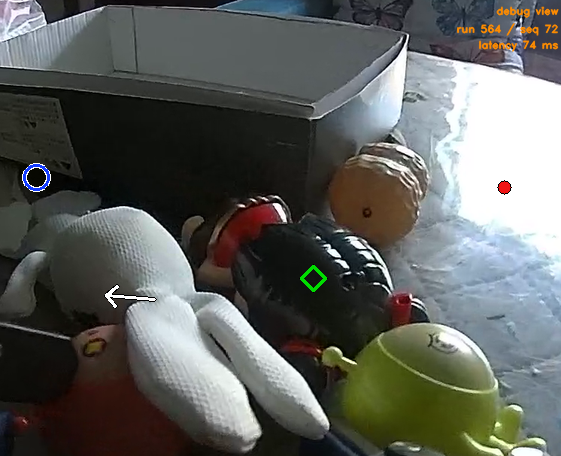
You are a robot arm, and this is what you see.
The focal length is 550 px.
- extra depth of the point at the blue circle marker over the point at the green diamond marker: 15.3 cm.
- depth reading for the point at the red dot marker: 35.5 cm.
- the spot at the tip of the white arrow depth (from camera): 17.7 cm.
